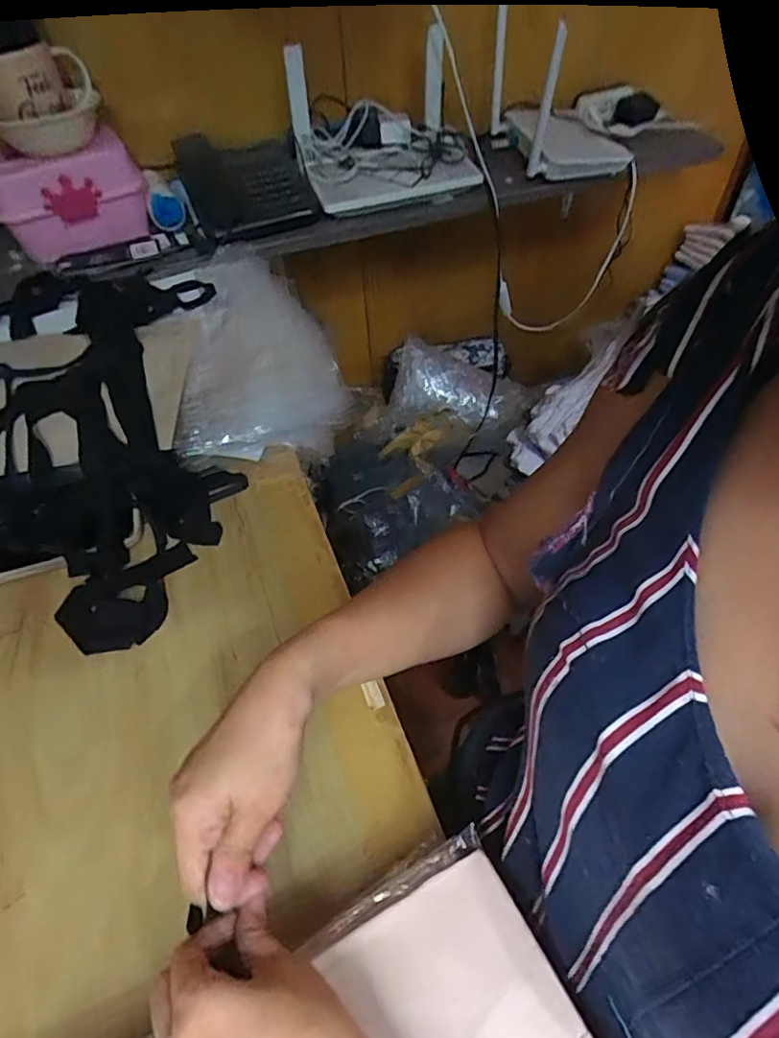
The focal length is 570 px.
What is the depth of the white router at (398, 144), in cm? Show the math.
Edges: (294, 139), (465, 139)
Actual span ≈ 23.2 cm
Apparent span = 465 - 294 = 171 px
Distance from the camera = focal length * actual span / apparent span = 570 * 23.2 / 171 = 77.3 cm
